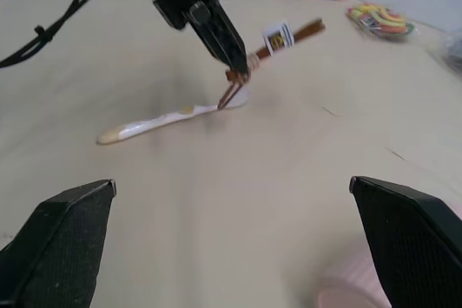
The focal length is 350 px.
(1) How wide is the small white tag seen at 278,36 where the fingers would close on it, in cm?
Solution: around 2.8 centimeters
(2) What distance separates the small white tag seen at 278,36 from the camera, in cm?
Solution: around 34.7 centimeters
